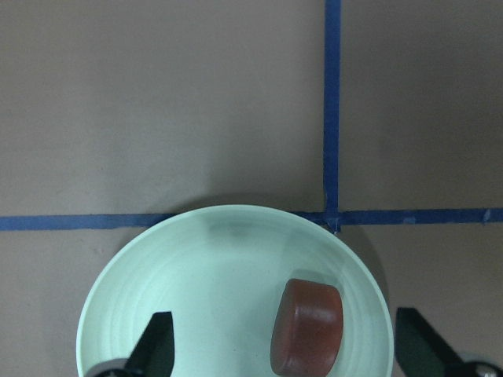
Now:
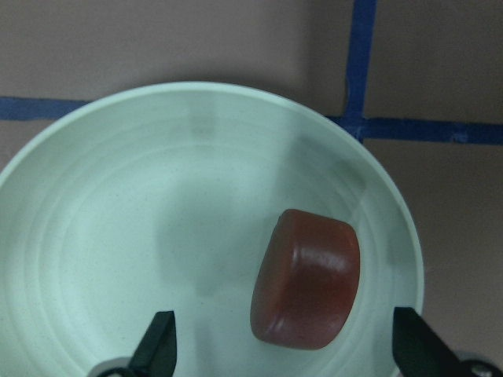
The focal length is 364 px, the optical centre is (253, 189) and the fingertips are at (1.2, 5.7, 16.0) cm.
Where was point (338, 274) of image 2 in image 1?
[327, 324]
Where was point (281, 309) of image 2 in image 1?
[290, 351]
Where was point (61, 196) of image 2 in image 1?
[136, 278]
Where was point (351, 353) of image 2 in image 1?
out of view
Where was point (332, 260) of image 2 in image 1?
[322, 314]
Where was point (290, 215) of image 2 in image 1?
[292, 284]
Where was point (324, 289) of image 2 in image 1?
[319, 335]
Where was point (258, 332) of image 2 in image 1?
[275, 369]
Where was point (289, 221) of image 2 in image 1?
[292, 288]
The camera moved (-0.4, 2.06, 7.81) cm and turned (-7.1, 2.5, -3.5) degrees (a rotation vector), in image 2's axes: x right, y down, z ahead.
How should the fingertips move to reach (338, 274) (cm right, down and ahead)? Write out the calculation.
Match in image 1: (327, 324)
Lens distortion: small
Without the rotation = (327, 324) rotated by (7.1, -2.5, 3.5) degrees = (302, 277)
Parallax in x = 302 - 338 = -36 px
Pixels from centre = 302 - 253 = 49 px
Depth = (focal length · move right - pixels from centre · move ahead) / parallax = (364 · (-0.4) - 49 · 7.81) / (-36) = (-145.6 - 382.69) / (-36) = -528.29 / (-36) = 14.7 cm
Right of the camera = (x - centre x) · depth / focal length = (338 - 253) · 14.7 / 364 = 3.4 cm
Down from the camera = (y - centre y) · depth / focal length = (274 - 189) · 14.7 / 364 = 3.4 cm
From the fingertips = (right, down, depth) - fingertips = (3.4, 3.4, 14.7) - (1.2, 5.7, 16.0) = (2.2, -2.3, -1.3) cm
Between the fingers? no
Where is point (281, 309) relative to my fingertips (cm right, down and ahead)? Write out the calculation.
Match in image 1: (290, 351)
Lens distortion: small
Without the rotation = (290, 351) rotated by (7.1, -2.5, 3.5) degrees = (265, 301)
Parallax in x = 265 - 281 = -16 px
Pixels from centre = 265 - 253 = 12 px
Depth = (focal length · move right - pixels from centre · move ahead) / parallax = (364 · (-0.4) - 12 · 7.81) / (-16) = (-145.6 - 93.72) / (-16) = -239.32 / (-16) = 15.0 cm
Right of the camera = (x - centre x) · depth / focal length = (281 - 253) · 15.0 / 364 = 1.2 cm
Down from the camera = (y - centre y) · depth / focal length = (309 - 189) · 15.0 / 364 = 4.9 cm
From the fingertips = (right, down, depth) - fingertips = (1.2, 4.9, 15.0) - (1.2, 5.7, 16.0) = (0.0, -0.8, -1.0) cm
Between the fingers? yes
